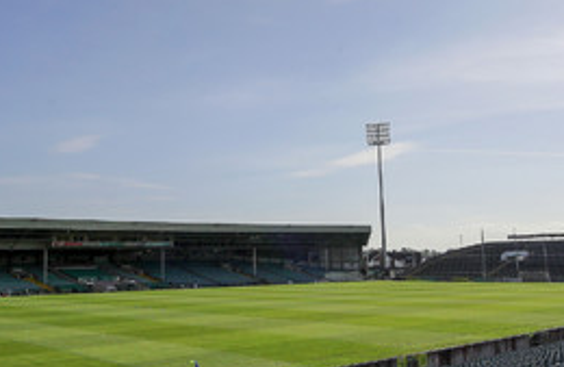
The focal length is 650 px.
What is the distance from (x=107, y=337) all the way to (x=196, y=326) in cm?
579

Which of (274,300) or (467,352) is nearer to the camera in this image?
(467,352)

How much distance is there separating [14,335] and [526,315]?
28.1m

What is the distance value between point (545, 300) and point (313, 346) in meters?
29.2

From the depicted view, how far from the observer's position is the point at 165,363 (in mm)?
23903

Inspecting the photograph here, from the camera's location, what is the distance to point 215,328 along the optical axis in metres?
34.0

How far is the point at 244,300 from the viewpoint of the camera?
5353 centimetres

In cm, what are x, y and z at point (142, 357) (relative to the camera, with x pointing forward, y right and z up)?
(2527, -560, -689)

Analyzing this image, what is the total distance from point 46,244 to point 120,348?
5289 cm

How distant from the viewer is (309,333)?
3222cm

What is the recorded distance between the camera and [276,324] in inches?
1413

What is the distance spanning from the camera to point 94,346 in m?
27.8

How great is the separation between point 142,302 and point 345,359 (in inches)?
1160

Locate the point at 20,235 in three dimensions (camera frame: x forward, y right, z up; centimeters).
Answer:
(7317, -3060, -622)

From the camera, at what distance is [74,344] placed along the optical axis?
2833cm

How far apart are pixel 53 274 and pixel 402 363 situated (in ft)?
211

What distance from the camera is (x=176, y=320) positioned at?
38.1 meters

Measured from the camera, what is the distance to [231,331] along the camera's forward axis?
33103mm

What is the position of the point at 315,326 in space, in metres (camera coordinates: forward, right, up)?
(34.80, 1.60, -7.61)
